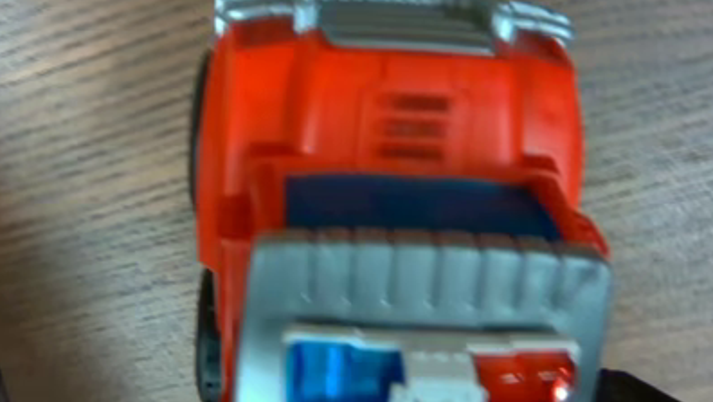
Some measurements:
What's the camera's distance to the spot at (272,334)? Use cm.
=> 6.1
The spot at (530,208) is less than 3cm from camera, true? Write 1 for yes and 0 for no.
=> 0
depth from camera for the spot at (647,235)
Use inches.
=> 5.6
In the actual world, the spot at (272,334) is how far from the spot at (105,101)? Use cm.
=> 7.7
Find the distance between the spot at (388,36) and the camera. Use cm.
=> 7.8
